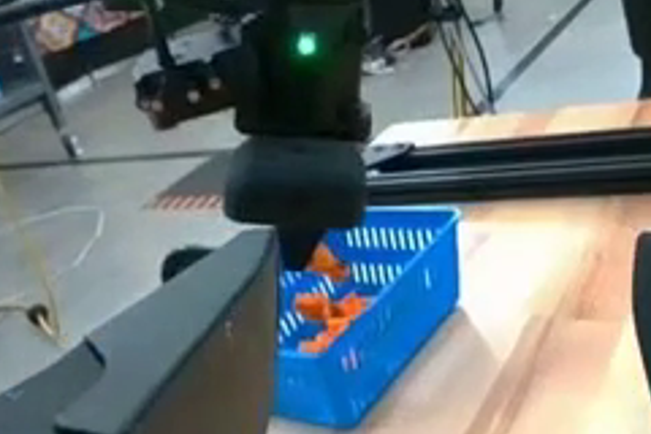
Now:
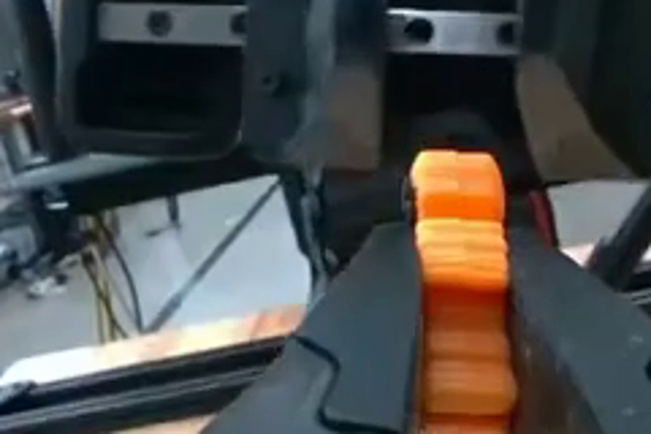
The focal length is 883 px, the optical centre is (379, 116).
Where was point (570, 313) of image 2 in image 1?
on the gripper
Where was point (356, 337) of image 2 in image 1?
on the gripper
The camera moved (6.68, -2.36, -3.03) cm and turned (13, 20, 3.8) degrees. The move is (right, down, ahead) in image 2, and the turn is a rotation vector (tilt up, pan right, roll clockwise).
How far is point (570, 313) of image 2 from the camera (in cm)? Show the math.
In image 1: it moves with the camera, so can't triangulate
Depth by eye ≈ 8.2 cm
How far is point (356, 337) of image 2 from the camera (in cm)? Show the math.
In image 1: it moves with the camera, so can't triangulate
Depth by eye ≈ 7.6 cm
